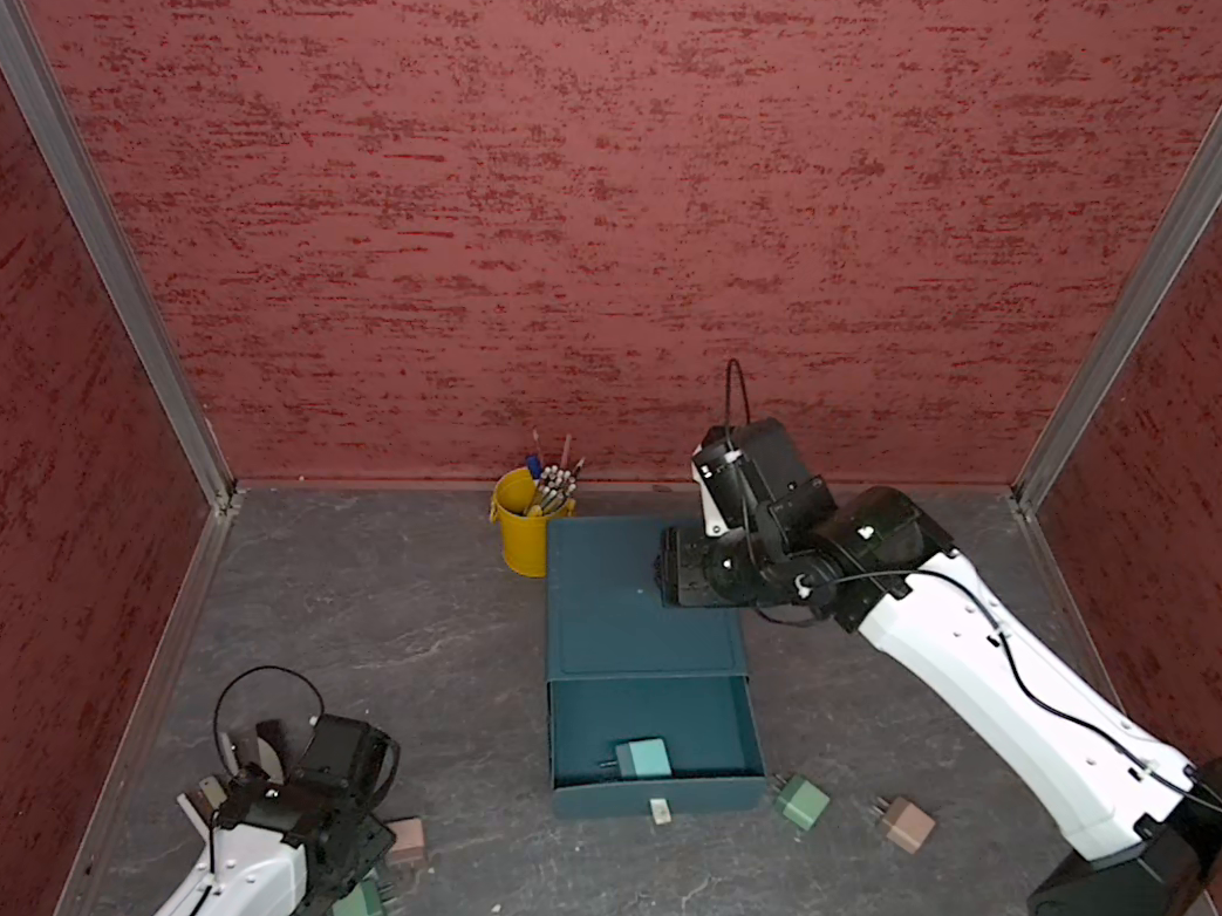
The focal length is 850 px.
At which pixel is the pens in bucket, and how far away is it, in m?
(558, 484), 1.004 m
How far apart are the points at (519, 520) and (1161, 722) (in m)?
0.801
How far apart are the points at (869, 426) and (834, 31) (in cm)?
52.1
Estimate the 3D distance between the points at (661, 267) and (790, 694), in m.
0.530
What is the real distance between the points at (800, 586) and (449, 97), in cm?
64.3
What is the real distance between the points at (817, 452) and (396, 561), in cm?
61.4
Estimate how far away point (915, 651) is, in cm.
50.4
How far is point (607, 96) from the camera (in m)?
0.846
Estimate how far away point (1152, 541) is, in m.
1.022
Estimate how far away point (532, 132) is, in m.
0.870
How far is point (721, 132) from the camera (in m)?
0.871
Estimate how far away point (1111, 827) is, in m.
0.445
